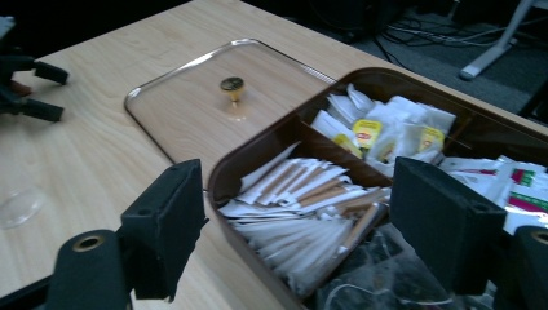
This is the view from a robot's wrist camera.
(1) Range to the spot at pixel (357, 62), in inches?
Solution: About 17.7 in
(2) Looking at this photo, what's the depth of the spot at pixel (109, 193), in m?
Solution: About 0.306 m
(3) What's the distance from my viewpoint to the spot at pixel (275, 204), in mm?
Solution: About 247 mm
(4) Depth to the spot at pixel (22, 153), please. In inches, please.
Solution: About 13.9 in
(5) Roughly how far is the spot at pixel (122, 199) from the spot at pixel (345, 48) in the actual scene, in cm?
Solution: About 40.7 cm
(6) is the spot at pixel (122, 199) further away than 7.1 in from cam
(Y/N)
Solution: Y
